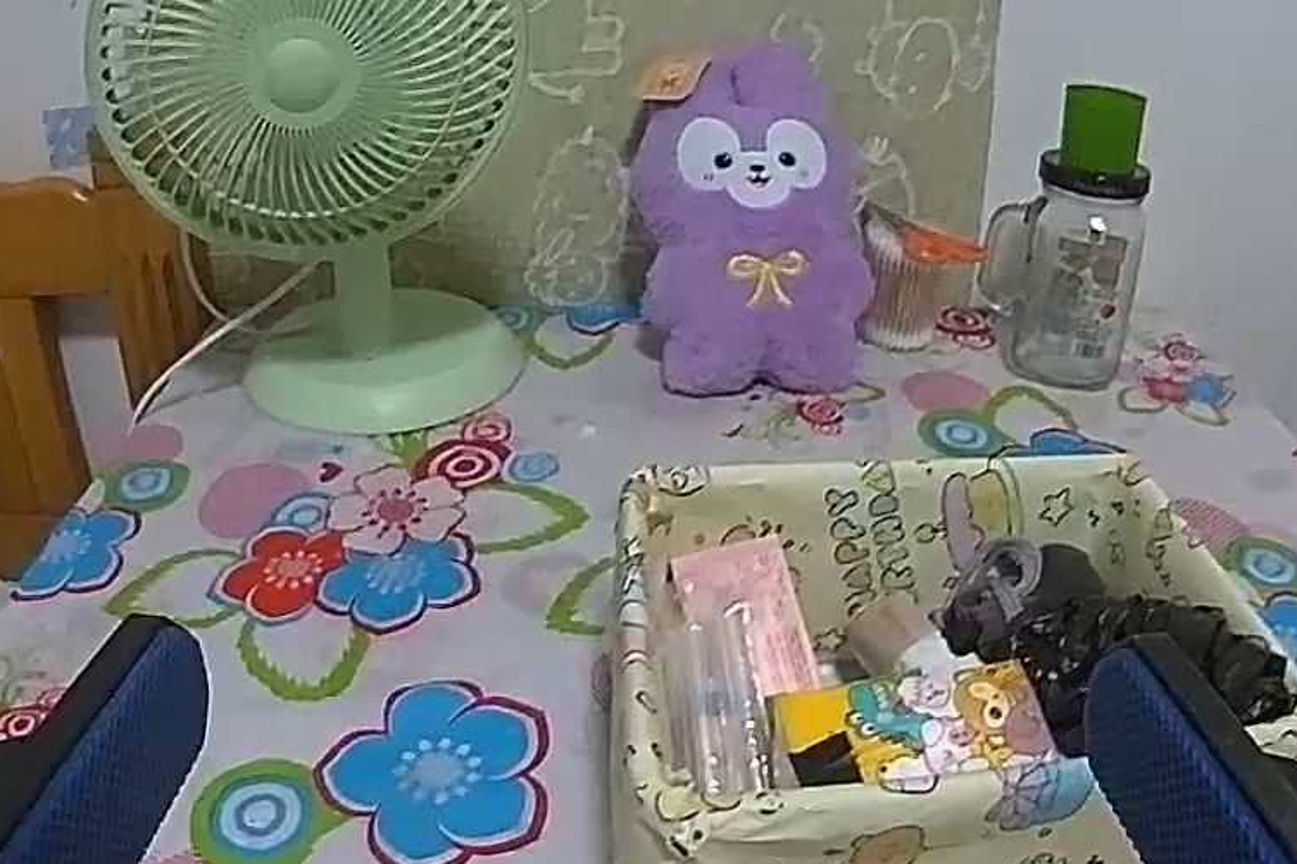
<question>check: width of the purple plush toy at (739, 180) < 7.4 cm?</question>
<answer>no</answer>
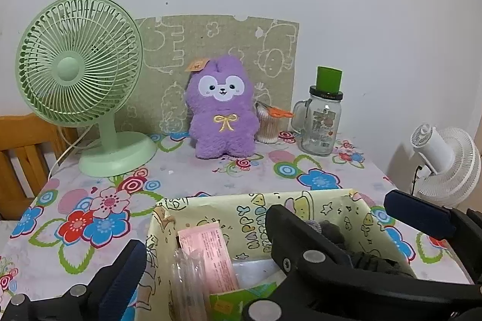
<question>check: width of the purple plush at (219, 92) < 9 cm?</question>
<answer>no</answer>
